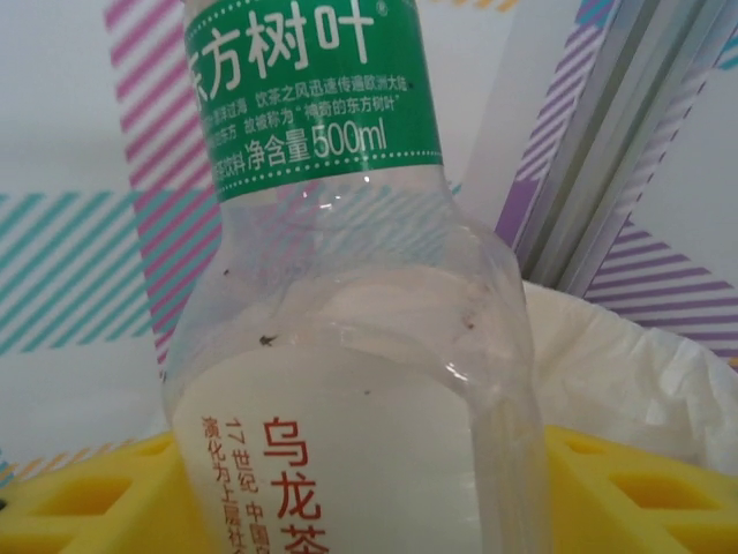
Which way, left or right, should the green-labelled bottle seen at (336, 290) be dragged across the image to reach the white liner seen at (623, 359)?
[A] left
[B] right
-> B
Which way does the green-labelled bottle seen at (336, 290) need to move relative to the camera to reach the white liner seen at (623, 359), farther or closer?
[A] closer
[B] farther
-> B
